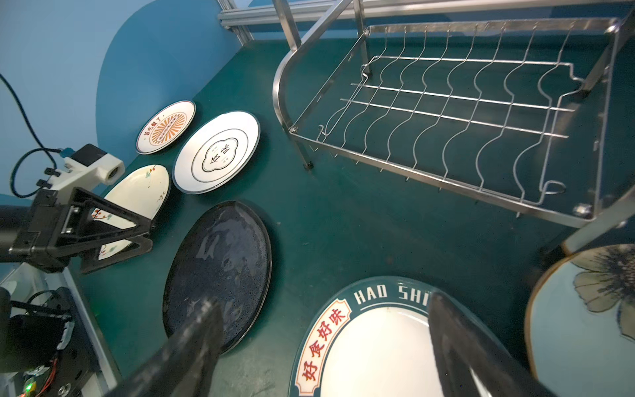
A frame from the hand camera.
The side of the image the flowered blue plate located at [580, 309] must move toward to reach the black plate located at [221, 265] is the left.
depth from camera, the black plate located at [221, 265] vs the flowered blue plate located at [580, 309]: farther
